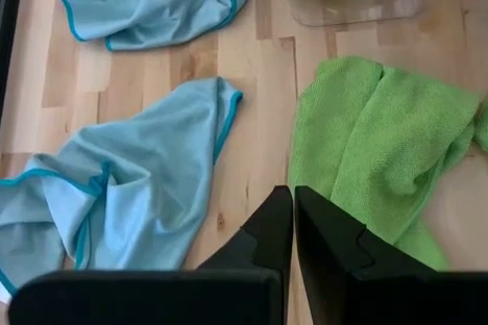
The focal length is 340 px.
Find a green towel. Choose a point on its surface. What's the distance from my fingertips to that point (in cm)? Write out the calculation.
Where the fingertips would meet: at (294, 199), depth ≈ 11.0 cm
Green towel: at (383, 121), depth ≈ 30.1 cm
Forward = object depth − fingertip depth = 30.1 − 11.0 = 19.1 cm
Right of the fingertips ≈ 9.8 cm
Down from the fingertips ≈ -3.6 cm
Straight-line distance = √(forward² + right² + down²) = √(19.1² + 9.8² + (-3.6)²) = 21.8 cm
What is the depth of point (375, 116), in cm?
30.5
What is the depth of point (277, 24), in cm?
38.1
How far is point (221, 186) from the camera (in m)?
0.35
